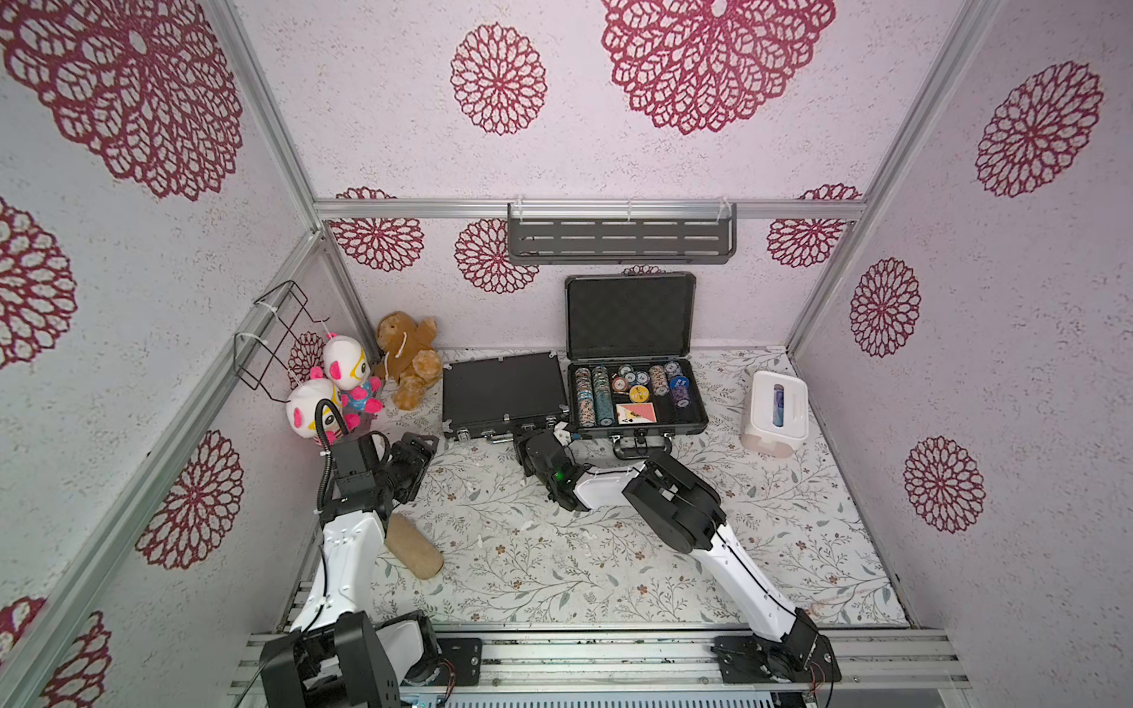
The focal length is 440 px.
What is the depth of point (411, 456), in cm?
75.6
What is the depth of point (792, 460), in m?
1.018
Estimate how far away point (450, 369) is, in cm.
111.2
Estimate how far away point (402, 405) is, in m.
1.030
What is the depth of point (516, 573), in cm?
85.7
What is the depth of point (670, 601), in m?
0.823
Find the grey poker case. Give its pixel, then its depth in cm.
(634, 382), 113.7 cm
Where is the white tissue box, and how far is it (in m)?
(779, 423), 0.988 m
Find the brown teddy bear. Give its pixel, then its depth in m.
(411, 361), 1.012 m
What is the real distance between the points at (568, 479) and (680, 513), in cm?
27.3
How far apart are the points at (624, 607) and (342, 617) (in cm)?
53.7
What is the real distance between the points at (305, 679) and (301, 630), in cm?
5.8
